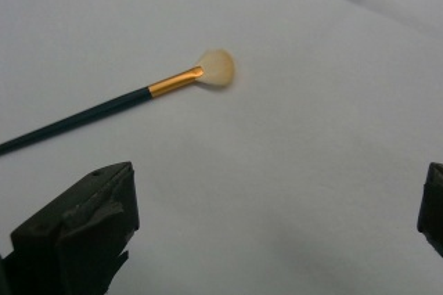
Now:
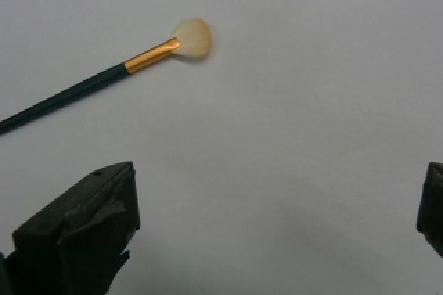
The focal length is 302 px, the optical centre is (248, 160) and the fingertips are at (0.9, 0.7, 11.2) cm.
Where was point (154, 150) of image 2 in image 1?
[170, 171]
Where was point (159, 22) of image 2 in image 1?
[184, 52]
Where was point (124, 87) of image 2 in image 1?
[146, 109]
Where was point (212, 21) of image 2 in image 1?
[235, 53]
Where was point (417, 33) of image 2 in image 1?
[429, 76]
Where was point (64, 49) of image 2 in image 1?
[90, 71]
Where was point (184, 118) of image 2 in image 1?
[203, 142]
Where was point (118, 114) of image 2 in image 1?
[138, 135]
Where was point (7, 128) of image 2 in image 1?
[27, 142]
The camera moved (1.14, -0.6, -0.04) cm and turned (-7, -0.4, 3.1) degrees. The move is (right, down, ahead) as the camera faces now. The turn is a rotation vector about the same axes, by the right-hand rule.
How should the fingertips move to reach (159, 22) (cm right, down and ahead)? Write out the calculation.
Match in image 1: (184, 52)
Lens distortion: small
With the camera's turn undone = (184, 52) rotated by (7, 0.4, -3.1) degrees = (176, 12)
Disparity in x = 176 - 159 = 17 px
Pixels from centre = 176 - 248 = -72 px
Depth = (focal length * move right - pixels from centre * move ahead) / disparity = (302 * 1.14 - (-72) * (-0.04)) / 17 = (344.28 - 2.88) / 17 = 341.4 / 17 = 20.1 cm
Right of the camera = (x - centre x) * depth / focal length = (159 - 248) * 20.1 / 302 = -5.9 cm
Down from the camera = (y - centre y) * depth / focal length = (22 - 160) * 20.1 / 302 = -9.2 cm
From the fingertips = (right, down, depth) - fingertips = (-5.9, -9.2, 20.1) - (0.9, 0.7, 11.2) = (-6.8, -9.9, 8.9) cm
Between the fingers? no
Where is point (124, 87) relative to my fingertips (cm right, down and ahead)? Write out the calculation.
Match in image 1: (146, 109)
Lens distortion: small
With the camera's turn undone = (146, 109) rotated by (7, 0.4, -3.1) degrees = (142, 76)
Disparity in x = 142 - 124 = 18 px
Pixels from centre = 142 - 248 = -106 px
Depth = (focal length * move right - pixels from centre * move ahead) / disparity = (302 * 1.14 - (-106) * (-0.04)) / 18 = (344.28 - 4.24) / 18 = 340.04 / 18 = 18.9 cm
Right of the camera = (x - centre x) * depth / focal length = (124 - 248) * 18.9 / 302 = -7.8 cm
Down from the camera = (y - centre y) * depth / focal length = (87 - 160) * 18.9 / 302 = -4.6 cm
From the fingertips = (right, down, depth) - fingertips = (-7.8, -4.6, 18.9) - (0.9, 0.7, 11.2) = (-8.7, -5.3, 7.7) cm
Between the fingers? no
